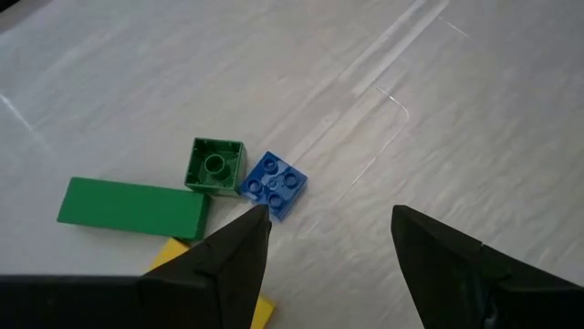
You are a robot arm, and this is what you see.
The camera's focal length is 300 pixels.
Measured from the camera, is the surface at column 89, row 141 farther than the surface at column 474, row 285?
(A) No
(B) Yes
=> (B)
Checking: how far is the surface at column 242, row 126 from the surface at column 89, row 141?
(A) 114 millimetres
(B) 30 millimetres
(C) 73 millimetres
(D) 47 millimetres
=> (A)
What's the distance from my viewpoint to the surface at column 160, row 20?
(A) 1039 millimetres
(B) 249 millimetres
(C) 509 millimetres
(D) 122 millimetres
=> (B)
